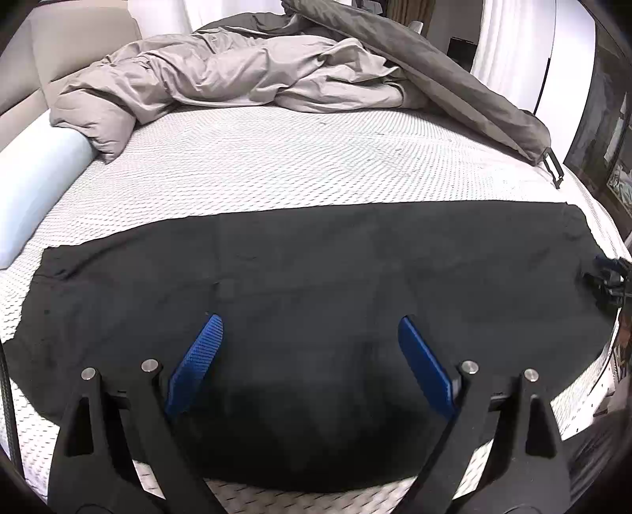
How much is the distance from pixel x=287, y=316 to the white textured mattress at x=277, y=166? Tell me briefly. Somewhere around 0.239 meters.
I'd like the distance from the camera to the dark grey cover at x=454, y=79. Answer in a sentence. The depth is 0.431 meters.
which is nearer, the white textured mattress at x=277, y=166 or the crumpled beige duvet at x=221, y=75
Tell me briefly. The white textured mattress.
